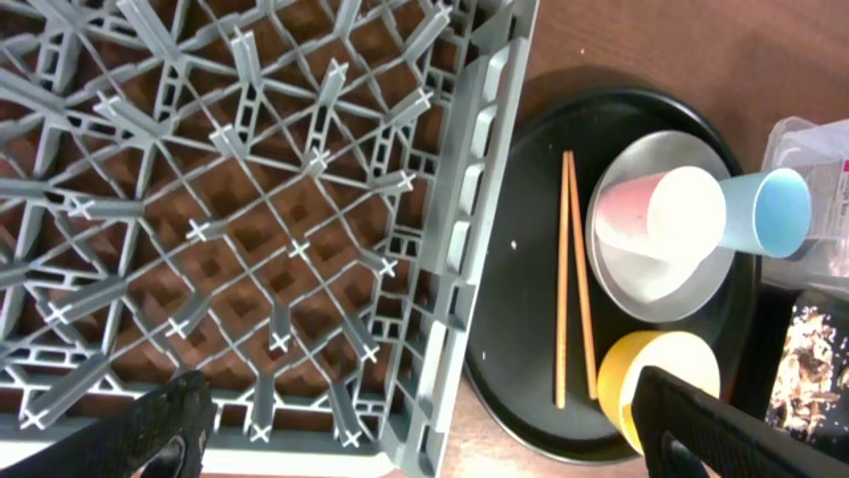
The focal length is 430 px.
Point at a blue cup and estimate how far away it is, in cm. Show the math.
Location: (776, 214)
Opposite edges: (765, 171), (765, 255)
Apparent span = 255 - 171 = 84 px
Physical span ≈ 7.3 cm
Distance from the camera = focal length · physical span / apparent span = 430 · 7.3 / 84 = 37.4 cm
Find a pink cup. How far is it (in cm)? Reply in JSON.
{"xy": [657, 214], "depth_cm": 35.7}
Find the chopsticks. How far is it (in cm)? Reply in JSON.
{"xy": [563, 280], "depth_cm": 40.0}
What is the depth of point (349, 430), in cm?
31.2
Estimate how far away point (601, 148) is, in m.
0.408
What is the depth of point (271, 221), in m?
0.319
